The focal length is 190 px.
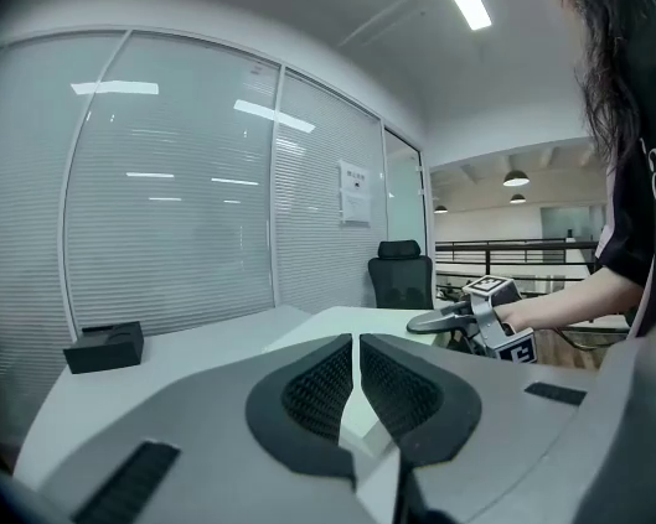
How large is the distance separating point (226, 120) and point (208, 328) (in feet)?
3.397

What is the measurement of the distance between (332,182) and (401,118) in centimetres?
146.6

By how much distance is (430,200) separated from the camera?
2162 mm

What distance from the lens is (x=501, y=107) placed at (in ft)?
3.954

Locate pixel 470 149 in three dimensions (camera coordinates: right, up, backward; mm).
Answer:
(1730, 1378, -1657)

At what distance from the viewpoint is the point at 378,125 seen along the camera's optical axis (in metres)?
1.512

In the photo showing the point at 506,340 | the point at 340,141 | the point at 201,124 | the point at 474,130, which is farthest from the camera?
the point at 474,130

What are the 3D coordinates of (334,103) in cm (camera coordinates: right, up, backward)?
(1.6, 125.7, -119.1)

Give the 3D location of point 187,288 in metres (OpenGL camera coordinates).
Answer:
(-0.658, -0.131, -0.791)

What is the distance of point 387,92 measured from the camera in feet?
5.117

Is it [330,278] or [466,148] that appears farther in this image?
[466,148]

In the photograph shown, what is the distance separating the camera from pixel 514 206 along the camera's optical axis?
270.1cm

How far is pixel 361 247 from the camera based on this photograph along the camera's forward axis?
4.773ft

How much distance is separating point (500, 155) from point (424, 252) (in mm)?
1574

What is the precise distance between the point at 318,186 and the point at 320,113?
0.584 m

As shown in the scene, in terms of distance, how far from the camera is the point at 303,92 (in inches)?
40.48

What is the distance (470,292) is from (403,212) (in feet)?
6.005

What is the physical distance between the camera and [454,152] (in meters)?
1.829

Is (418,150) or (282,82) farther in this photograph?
(418,150)

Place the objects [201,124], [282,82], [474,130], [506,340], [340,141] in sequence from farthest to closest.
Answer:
1. [474,130]
2. [340,141]
3. [282,82]
4. [201,124]
5. [506,340]

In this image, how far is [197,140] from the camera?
0.739 metres

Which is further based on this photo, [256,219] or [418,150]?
[418,150]

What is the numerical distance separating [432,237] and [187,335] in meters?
2.548
